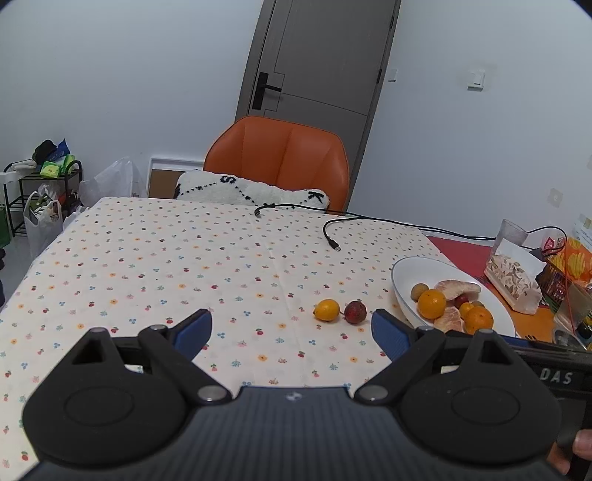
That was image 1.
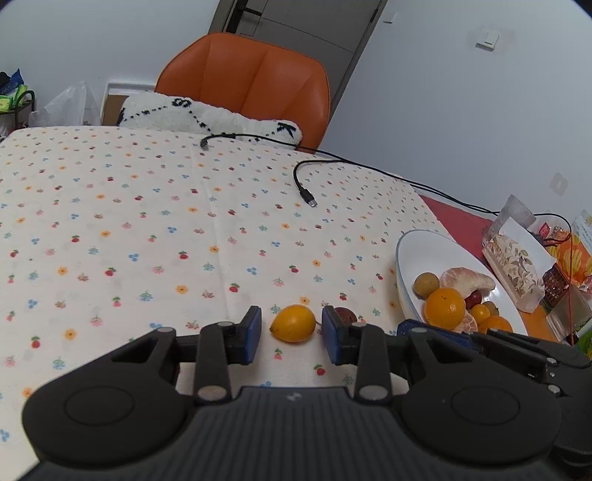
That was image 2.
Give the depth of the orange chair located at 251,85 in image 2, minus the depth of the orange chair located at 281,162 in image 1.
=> -24.2 cm
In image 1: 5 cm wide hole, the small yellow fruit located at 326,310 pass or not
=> yes
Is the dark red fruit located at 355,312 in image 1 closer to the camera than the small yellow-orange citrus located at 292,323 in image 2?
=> no
